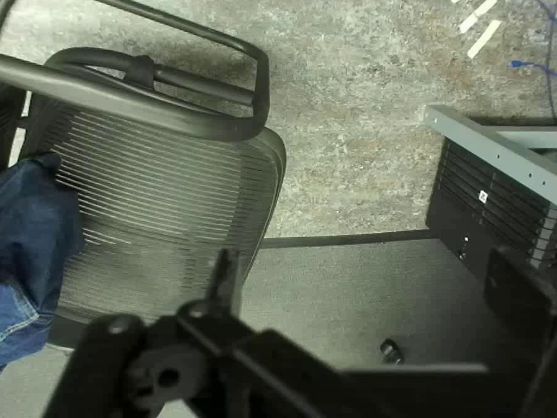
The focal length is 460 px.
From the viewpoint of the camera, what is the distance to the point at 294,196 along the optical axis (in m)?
1.364

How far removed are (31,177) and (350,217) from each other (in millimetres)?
971

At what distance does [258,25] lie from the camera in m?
1.108

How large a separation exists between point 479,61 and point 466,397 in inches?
53.64

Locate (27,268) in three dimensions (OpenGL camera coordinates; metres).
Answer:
(-0.326, -0.077, -0.590)

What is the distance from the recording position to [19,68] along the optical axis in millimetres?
494

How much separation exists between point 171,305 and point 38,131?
41.0cm

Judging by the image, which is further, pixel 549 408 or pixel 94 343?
pixel 94 343

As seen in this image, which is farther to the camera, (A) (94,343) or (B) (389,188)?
(B) (389,188)

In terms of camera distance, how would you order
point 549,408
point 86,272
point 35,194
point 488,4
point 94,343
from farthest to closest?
point 488,4
point 86,272
point 35,194
point 94,343
point 549,408

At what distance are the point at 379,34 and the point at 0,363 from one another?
1075mm

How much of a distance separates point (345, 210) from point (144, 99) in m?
0.987

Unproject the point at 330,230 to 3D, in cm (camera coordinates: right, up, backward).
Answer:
(16.5, -6.9, -144.7)

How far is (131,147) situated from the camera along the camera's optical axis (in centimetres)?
76.1

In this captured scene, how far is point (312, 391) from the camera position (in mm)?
82

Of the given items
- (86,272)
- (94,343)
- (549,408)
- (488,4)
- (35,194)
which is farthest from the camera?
(488,4)

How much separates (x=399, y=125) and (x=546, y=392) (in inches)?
51.31

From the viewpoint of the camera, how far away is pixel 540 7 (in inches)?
48.18

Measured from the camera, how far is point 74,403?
8.5 centimetres

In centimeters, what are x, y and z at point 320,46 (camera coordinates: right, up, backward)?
(10.6, 41.6, -116.1)

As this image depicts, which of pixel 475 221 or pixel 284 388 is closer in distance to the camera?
pixel 284 388

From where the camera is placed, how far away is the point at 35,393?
151.9cm

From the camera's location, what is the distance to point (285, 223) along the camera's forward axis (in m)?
1.403
